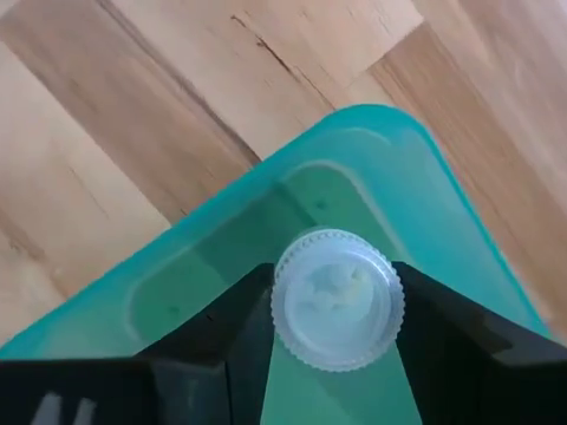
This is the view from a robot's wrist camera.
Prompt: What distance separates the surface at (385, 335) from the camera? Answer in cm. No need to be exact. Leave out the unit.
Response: 9

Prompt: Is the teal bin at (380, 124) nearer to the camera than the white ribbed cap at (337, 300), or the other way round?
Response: white ribbed cap

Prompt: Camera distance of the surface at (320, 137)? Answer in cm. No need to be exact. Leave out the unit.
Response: 16

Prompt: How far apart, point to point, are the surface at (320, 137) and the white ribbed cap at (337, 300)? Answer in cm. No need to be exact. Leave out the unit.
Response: 9

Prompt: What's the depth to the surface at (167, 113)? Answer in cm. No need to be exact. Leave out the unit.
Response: 15

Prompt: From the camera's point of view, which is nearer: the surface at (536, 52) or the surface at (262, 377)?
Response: surface at (262, 377)

